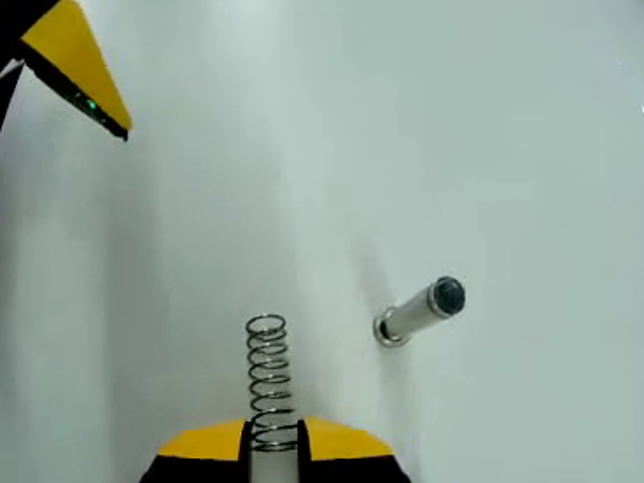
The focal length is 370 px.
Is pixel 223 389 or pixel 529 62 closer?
pixel 223 389

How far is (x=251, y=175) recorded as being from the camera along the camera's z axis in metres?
0.173

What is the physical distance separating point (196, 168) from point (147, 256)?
0.163 ft

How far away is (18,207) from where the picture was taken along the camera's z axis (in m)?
0.153

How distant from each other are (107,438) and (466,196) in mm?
205

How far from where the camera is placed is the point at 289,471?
0.126 metres

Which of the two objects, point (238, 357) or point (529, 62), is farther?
point (529, 62)

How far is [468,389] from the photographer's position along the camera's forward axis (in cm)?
14.5

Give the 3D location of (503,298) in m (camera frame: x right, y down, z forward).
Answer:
(0.088, 0.027, 0.163)

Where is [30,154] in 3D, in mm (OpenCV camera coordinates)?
(-173, -54, 167)

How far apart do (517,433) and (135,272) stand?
19.2 centimetres

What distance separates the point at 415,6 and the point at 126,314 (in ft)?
0.972

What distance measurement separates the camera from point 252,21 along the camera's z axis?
22.1cm

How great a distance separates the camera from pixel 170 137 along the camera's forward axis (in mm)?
177

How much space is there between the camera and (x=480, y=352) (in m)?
0.152

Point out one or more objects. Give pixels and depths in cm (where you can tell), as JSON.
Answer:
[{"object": "short upright silver metal pin", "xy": [419, 310], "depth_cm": 10.7}, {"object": "small coiled steel-wire spring", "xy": [270, 361]}]

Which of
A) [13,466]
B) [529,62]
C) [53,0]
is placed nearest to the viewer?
[53,0]

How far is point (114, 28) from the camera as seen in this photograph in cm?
21.4
